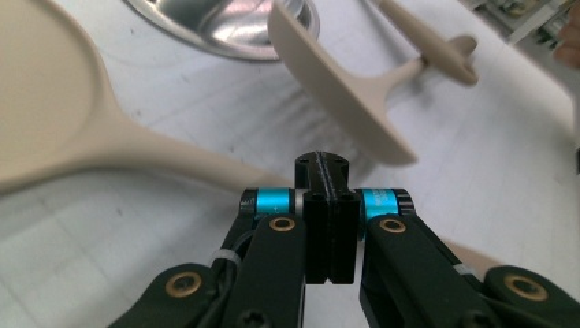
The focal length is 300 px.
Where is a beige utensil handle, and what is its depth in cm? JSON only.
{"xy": [443, 58], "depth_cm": 22.1}
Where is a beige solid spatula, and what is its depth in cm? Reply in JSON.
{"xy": [69, 133], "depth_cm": 11.8}
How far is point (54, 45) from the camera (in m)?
0.13
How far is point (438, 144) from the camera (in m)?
0.22
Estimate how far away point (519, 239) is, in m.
0.20
